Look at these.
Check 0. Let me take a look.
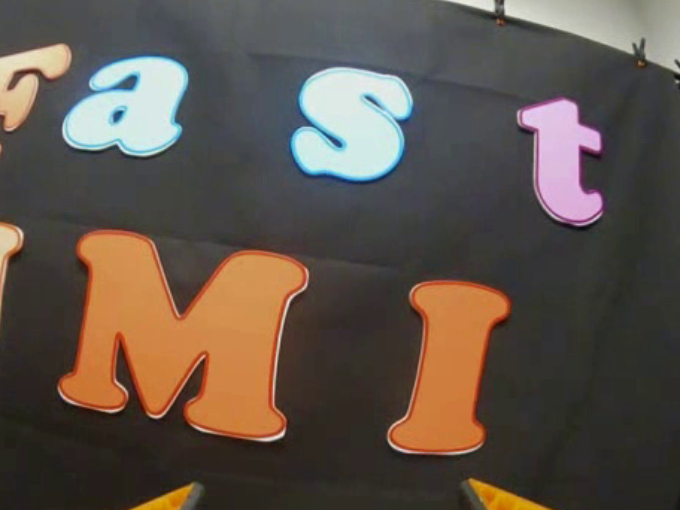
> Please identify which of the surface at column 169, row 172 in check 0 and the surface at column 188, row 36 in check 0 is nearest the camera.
The surface at column 169, row 172 in check 0.
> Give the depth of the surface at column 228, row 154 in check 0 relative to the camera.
782 millimetres.
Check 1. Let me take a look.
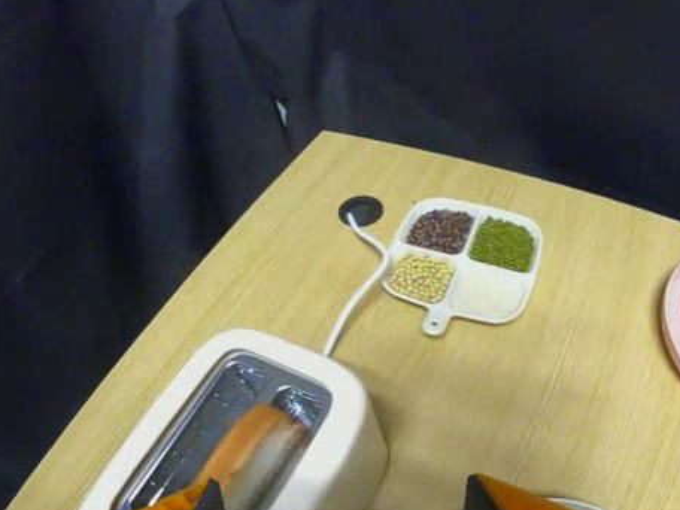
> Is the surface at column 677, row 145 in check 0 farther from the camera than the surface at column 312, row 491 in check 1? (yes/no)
Yes.
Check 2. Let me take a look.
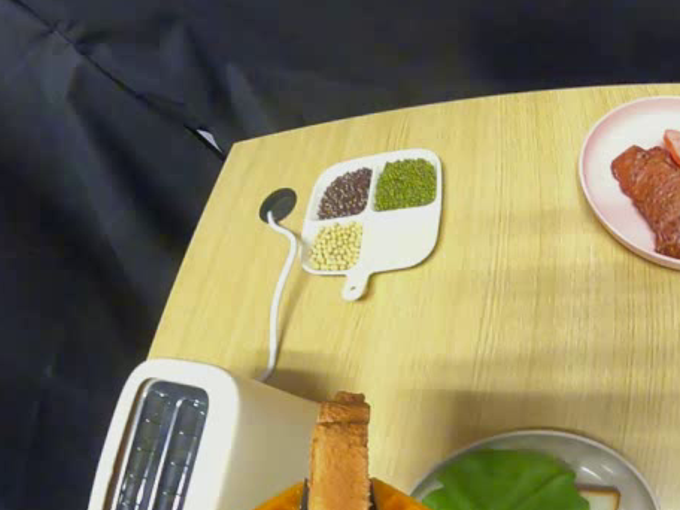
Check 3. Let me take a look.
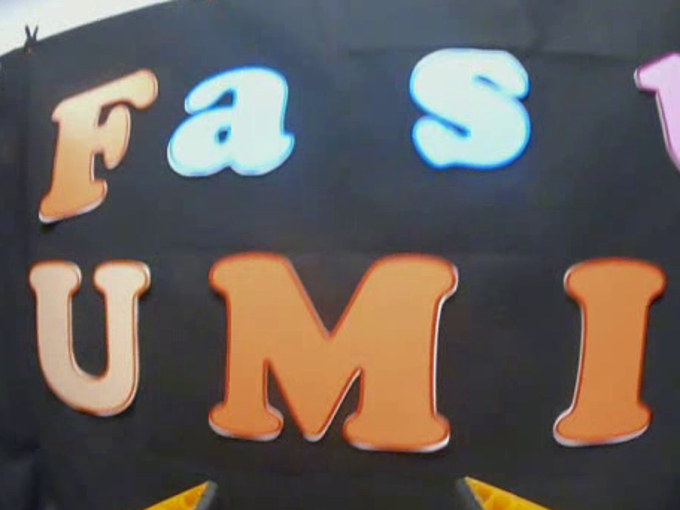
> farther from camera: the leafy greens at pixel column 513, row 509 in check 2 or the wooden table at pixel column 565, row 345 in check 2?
The wooden table.
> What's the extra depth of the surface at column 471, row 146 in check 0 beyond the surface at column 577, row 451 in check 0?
160 millimetres.
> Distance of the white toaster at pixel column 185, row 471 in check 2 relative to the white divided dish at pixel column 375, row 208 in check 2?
355 millimetres.
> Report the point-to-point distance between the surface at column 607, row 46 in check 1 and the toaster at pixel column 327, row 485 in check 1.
610 millimetres.
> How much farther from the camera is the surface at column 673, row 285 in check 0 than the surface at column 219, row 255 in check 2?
140 millimetres.
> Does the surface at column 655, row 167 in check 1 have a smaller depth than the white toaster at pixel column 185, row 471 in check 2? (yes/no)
No.
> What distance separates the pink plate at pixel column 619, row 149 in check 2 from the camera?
417 millimetres.
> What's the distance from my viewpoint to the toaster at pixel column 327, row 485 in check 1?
229 millimetres.
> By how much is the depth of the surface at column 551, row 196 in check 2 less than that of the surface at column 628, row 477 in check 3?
101 millimetres.
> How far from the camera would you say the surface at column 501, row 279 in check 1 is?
479 millimetres.
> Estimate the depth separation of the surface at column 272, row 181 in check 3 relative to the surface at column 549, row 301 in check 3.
146 millimetres.
